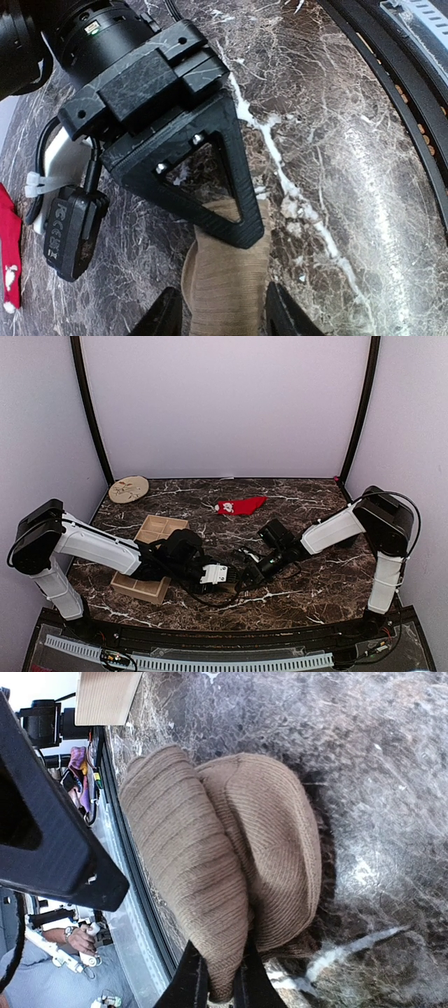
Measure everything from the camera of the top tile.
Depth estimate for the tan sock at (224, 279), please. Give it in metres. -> About 0.117 m
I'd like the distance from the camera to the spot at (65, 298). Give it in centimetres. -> About 19.4 cm
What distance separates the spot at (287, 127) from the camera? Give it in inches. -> About 6.5 in
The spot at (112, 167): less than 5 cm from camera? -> No
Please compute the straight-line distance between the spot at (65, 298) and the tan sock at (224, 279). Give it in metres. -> About 0.200 m
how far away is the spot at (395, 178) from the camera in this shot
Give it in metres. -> About 0.125 m
